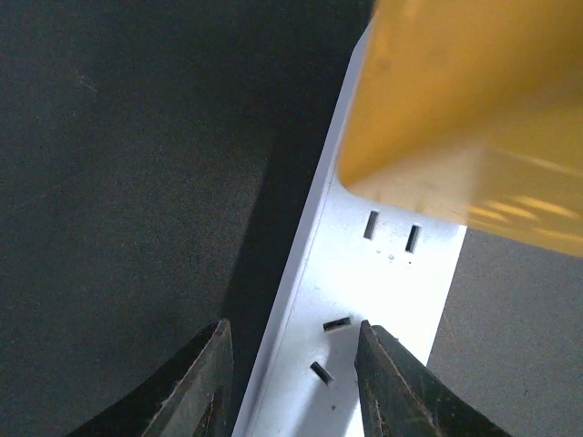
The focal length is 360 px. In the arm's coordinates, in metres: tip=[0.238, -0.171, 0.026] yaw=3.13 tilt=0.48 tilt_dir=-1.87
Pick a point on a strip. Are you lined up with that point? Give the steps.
Strip: at (364, 291)
Going straight down, the gripper lands at: (294, 344)
Gap right in the image ≈ 0.018 m
Gap up in the image ≈ 0.014 m
Image right, in the arm's axes = (cos(yaw), sin(yaw)) = (cos(3.13), sin(3.13)) = (-1.000, 0.012)
Image up, in the arm's axes = (-sin(yaw), cos(yaw)) = (-0.012, -1.000)
Move = gap right × image right + gap up × image up = 0.018 × (-1.000, 0.012) + 0.014 × (-0.012, -1.000) = (-0.018, -0.014) m
New position = tip + move = (0.238, -0.171) + (-0.018, -0.014) = (0.220, -0.185) m
Length of the move = √((-0.018)² + (-0.014)²) = 0.023 m
Lined up (within 0.02 m)? 0.023 ≥ 0.02, so no
